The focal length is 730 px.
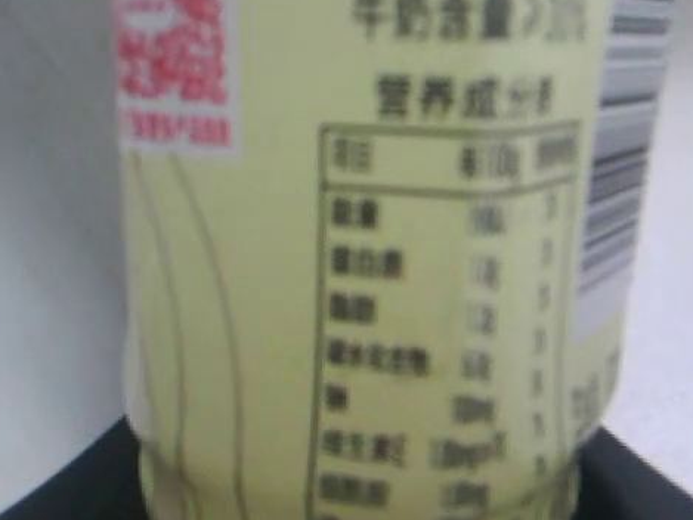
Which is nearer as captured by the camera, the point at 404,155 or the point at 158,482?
the point at 404,155

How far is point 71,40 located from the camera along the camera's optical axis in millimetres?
116

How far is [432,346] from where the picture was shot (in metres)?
0.063

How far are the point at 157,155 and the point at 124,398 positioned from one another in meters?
0.080

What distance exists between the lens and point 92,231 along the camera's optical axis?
0.126m

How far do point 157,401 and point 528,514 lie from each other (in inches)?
1.56

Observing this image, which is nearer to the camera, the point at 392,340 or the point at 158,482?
the point at 392,340

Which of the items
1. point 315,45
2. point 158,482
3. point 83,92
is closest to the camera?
point 315,45

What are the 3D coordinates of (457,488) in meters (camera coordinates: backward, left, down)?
(-0.067, -0.010, 0.021)

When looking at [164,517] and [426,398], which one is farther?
[164,517]

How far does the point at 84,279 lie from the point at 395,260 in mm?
84

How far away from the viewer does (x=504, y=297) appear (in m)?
0.063

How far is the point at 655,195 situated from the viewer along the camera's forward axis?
0.124 metres

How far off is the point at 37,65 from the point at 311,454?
8.4 cm

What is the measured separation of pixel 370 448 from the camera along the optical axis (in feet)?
0.216

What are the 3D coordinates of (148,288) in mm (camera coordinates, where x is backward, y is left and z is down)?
(-73, 20, 3)

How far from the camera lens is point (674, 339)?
0.436 feet

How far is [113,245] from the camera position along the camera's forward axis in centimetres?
12.7

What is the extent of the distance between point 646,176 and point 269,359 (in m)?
0.081

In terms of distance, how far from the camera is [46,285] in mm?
129

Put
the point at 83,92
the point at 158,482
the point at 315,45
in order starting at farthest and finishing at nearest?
the point at 83,92, the point at 158,482, the point at 315,45

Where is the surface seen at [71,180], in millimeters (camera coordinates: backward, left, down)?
(-123, 46, -13)
